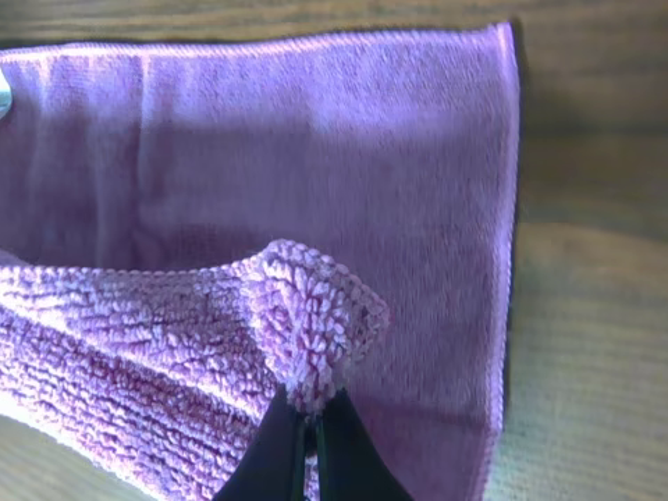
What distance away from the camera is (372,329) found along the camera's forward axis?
0.334 feet

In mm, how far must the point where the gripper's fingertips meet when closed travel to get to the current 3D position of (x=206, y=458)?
62

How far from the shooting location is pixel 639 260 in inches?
5.22

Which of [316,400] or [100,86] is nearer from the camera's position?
[316,400]

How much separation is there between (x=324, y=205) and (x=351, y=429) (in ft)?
0.333

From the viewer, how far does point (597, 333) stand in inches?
5.46

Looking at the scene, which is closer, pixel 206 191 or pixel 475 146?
pixel 475 146

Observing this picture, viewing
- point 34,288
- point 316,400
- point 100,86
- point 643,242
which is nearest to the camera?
point 316,400

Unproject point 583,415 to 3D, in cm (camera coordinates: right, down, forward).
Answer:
(7.6, 5.0, 14.3)

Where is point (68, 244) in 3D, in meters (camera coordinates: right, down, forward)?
(-0.128, -0.003, 0.209)

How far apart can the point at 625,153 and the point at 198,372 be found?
140 millimetres

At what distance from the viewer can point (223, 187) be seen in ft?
0.579

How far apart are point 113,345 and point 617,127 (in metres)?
0.169

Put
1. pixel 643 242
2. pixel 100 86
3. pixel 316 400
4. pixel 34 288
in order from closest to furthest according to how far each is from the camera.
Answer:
pixel 316 400
pixel 643 242
pixel 34 288
pixel 100 86

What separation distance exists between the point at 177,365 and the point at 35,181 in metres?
0.140

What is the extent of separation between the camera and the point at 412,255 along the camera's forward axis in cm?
15.3

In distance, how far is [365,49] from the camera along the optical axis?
0.150 metres

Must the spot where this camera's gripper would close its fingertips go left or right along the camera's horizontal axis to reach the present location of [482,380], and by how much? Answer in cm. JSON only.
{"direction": "right", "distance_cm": 5.5}

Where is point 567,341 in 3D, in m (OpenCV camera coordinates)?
(0.071, 0.028, 0.142)

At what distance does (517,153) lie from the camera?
139 millimetres

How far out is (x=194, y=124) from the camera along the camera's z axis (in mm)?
177

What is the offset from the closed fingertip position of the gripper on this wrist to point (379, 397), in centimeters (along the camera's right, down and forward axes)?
(2.3, 1.7, 6.6)

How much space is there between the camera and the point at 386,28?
0.147 m

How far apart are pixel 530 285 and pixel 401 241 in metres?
0.042

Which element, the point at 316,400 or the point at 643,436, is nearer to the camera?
the point at 316,400

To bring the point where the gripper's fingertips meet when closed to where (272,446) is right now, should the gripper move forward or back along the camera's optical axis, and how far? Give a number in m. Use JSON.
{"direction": "back", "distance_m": 0.029}

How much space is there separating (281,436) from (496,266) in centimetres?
9.9
